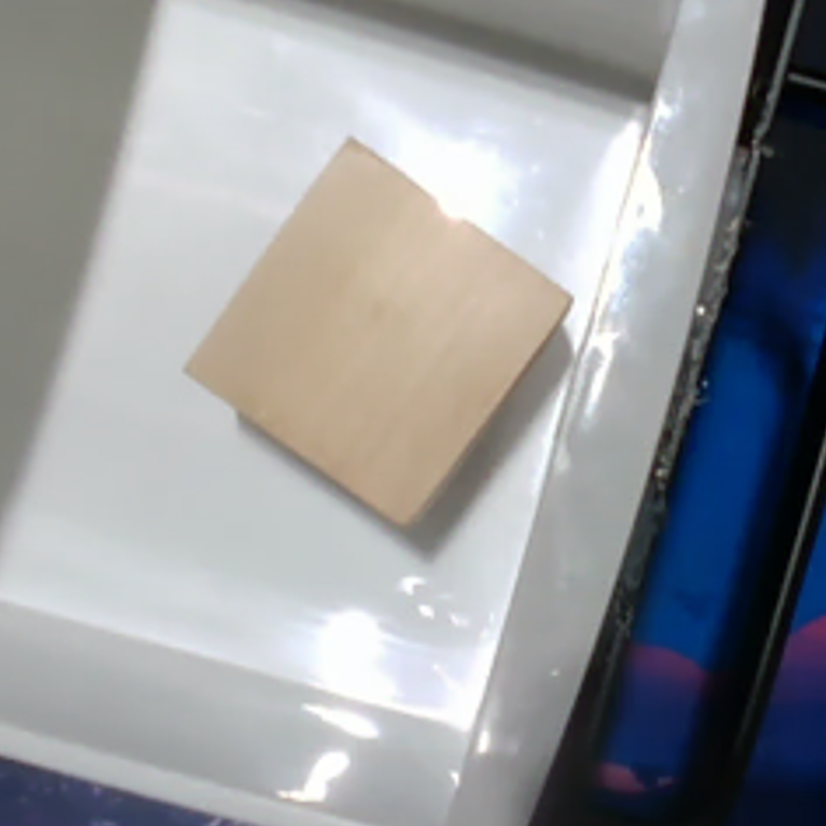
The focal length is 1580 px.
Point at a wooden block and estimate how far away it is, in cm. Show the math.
Position in the image: (386, 320)
Edges: (264, 253), (492, 415)
Size in the image = sqrt((492 - 264)**2 + (415 - 253)**2) = 280 px
True size ~ 4.8 cm
Distance = focal length * true size / size in the image = 1580 * 4.8 / 280 = 27.1 cm
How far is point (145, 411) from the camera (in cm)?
32.1
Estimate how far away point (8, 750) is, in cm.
23.6
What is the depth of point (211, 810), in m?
0.23
